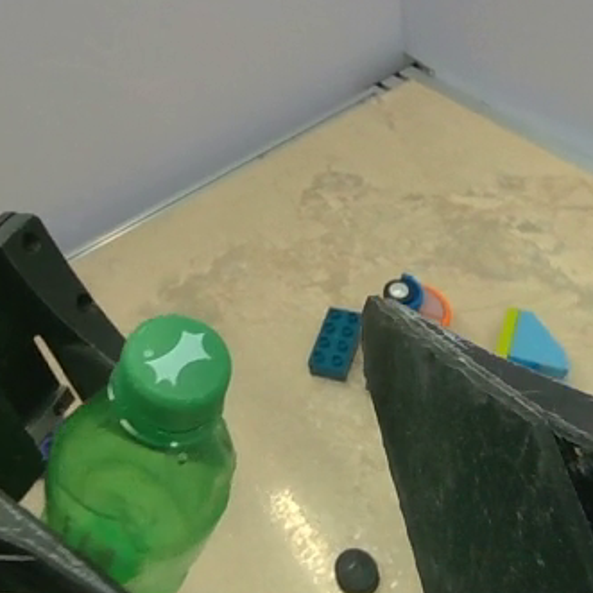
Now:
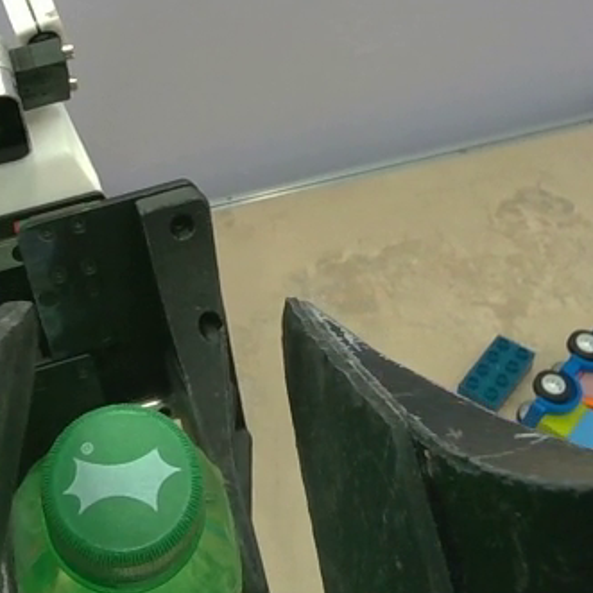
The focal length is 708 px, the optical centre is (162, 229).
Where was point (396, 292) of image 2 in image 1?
[235, 298]
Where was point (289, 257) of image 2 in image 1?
[131, 294]
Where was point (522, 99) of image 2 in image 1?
[296, 99]
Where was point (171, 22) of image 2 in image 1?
out of view
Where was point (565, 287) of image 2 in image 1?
[373, 249]
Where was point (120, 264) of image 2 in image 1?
moved
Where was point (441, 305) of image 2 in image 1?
[276, 297]
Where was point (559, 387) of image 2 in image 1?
hidden
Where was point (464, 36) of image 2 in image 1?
[230, 56]
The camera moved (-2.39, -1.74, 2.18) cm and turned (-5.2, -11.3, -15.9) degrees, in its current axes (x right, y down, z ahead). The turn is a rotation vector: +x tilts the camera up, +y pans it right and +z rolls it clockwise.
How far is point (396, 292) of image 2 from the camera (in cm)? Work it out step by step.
Same point in image 1: (235, 298)
Lens distortion: small
With the camera's turn undone = (235, 298) rotated by (5.2, 11.3, 15.9) degrees = (364, 273)
Disparity in x = 364 - 396 = -32 px
Pixels from centre = 364 - 162 = 202 px
Depth = (focal length × move right - pixels from centre × move ahead) / disparity = (708 × (-2.39) - 202 × 2.18) / (-32) = (-1692.12 - 440.36) / (-32) = -2132.48 / (-32) = 66.6 cm
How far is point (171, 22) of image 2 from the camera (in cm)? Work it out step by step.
Same point in image 1: out of view, so can't triangulate
Depth by eye ≈ 70.0 cm
